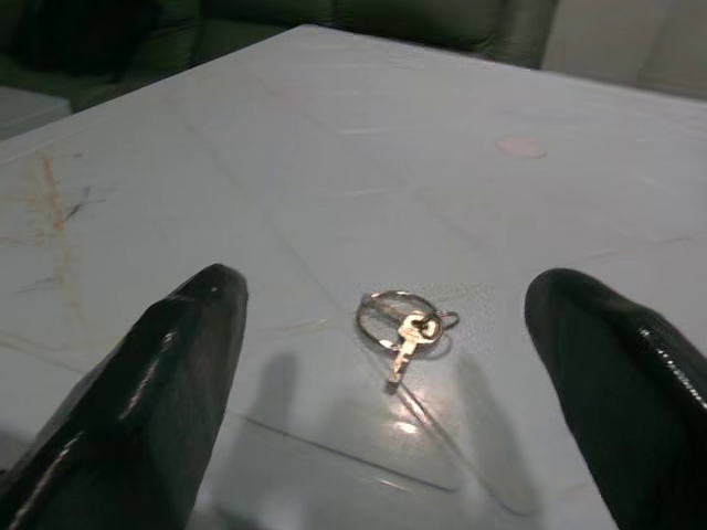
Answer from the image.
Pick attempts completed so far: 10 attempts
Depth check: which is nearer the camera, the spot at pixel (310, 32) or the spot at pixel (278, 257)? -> The spot at pixel (278, 257)
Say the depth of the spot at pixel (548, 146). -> 449 mm
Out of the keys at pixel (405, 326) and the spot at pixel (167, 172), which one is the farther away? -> The spot at pixel (167, 172)
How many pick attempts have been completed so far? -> 10 attempts
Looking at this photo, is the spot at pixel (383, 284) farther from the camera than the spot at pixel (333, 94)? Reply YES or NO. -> NO
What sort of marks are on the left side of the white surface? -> Brownish-orange streaks and dark scuffs
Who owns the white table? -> Can't tell from the photo
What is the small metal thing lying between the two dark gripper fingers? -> A small key on a ring
